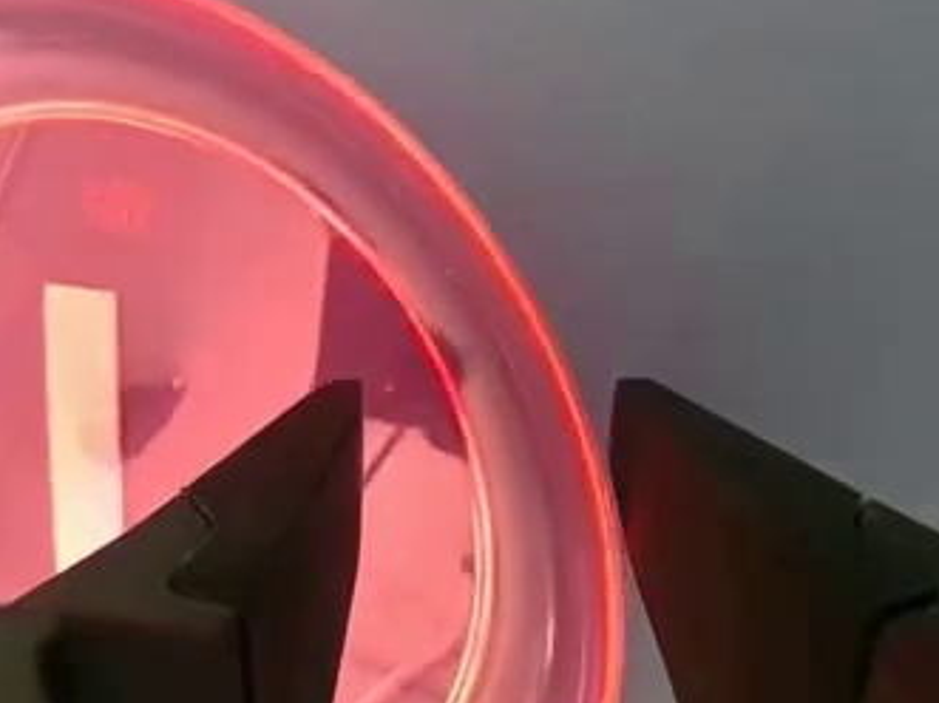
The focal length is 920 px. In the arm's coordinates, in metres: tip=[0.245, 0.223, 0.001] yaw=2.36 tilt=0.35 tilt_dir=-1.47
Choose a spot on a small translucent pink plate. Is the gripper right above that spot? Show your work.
Small translucent pink plate: pixel (63, 327)
Where the gripper would land: (492, 435)
Error right in the picture ≈ -0.060 m
Error up in the picture ≈ 0.009 m
Picture right, in the arm's axes = (cos(yaw), sin(yaw)) = (cos(2.36), sin(2.36)) = (-0.710, 0.704)
Picture up, in the arm's axes = (-sin(yaw), cos(yaw)) = (-0.704, -0.710)
Move = error right × picture right + error up × picture up = -0.060 × (-0.710, 0.704) + 0.009 × (-0.704, -0.710) = (0.036, -0.049) m
Goal = tip + move = (0.245, 0.223) + (0.036, -0.049) = (0.281, 0.174) m
Length of the move = √(0.036² + (-0.049)²) = 0.061 m
Lined up (within 0.02 m)? 0.061 ≥ 0.02, so no
